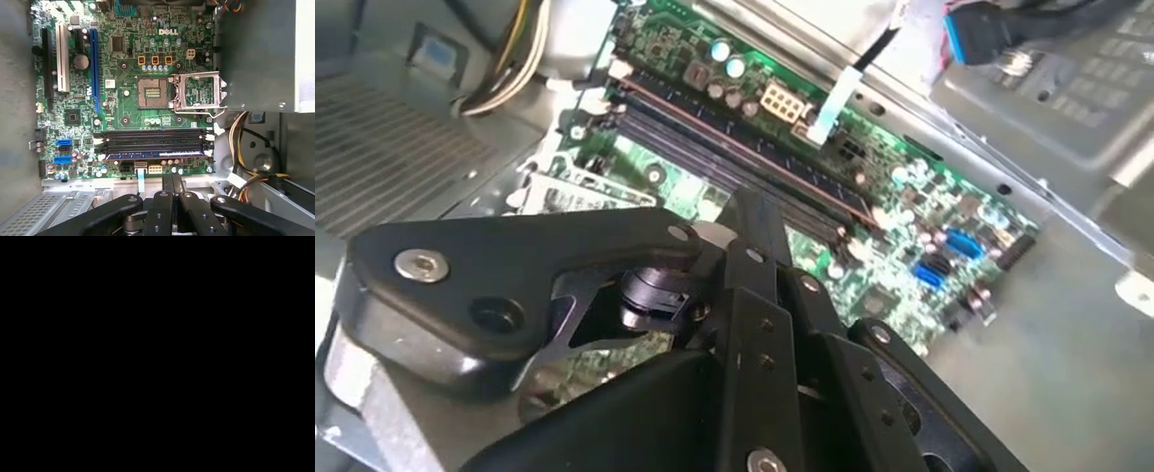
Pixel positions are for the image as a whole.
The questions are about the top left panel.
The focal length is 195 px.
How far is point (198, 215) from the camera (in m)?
0.09
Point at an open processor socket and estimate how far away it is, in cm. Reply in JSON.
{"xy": [150, 92], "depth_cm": 26.8}
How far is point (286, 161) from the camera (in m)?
0.28
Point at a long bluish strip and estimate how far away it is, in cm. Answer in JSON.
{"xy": [155, 155], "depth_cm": 25.2}
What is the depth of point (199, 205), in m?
0.10
